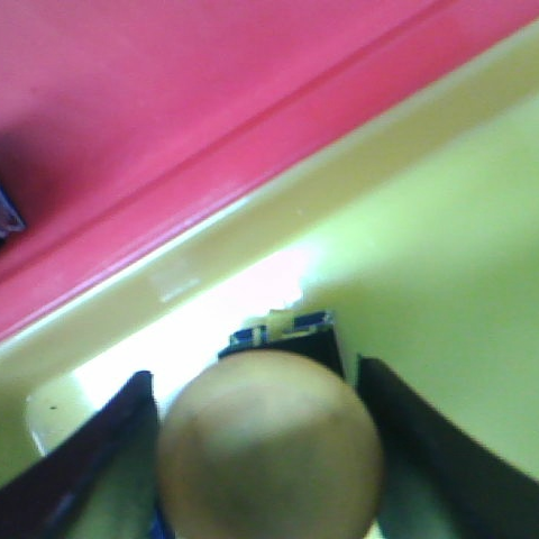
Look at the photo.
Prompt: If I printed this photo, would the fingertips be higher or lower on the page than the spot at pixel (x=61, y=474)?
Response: Higher

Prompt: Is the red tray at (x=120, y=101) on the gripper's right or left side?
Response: Left

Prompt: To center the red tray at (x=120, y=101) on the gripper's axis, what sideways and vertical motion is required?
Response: Left 4.5 centimetres / up 5.5 centimetres

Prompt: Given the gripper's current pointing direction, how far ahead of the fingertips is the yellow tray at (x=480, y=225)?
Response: 5.3 centimetres

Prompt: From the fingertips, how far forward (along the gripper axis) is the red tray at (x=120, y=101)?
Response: 8.4 centimetres

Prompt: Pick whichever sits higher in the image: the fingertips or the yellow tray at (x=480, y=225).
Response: The yellow tray at (x=480, y=225)

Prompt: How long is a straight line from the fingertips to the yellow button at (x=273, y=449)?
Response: 2.6 centimetres

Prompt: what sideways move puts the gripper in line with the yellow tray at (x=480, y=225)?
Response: Right 6.1 centimetres

